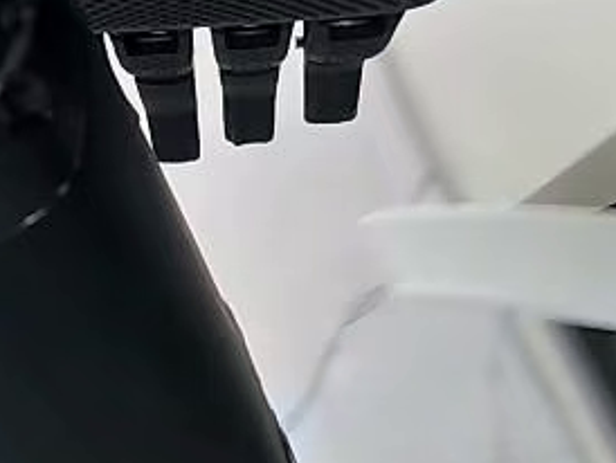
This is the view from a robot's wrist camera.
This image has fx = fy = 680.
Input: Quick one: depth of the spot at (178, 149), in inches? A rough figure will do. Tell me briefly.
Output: The z-distance from the camera to the spot at (178, 149) is 6 inches.
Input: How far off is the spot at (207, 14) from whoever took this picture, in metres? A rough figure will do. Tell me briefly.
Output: The camera is separated from the spot at (207, 14) by 0.08 metres.
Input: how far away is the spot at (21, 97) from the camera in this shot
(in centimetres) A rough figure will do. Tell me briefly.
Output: The range from the camera to the spot at (21, 97) is 5 centimetres.
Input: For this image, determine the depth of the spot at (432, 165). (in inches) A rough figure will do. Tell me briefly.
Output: From the viewpoint of this photo, the spot at (432, 165) is 24 inches away.
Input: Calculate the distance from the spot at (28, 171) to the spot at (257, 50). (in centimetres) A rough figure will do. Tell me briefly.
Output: The straight-line distance between the spot at (28, 171) and the spot at (257, 50) is 8 centimetres.
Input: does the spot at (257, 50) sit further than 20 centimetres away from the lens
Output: no
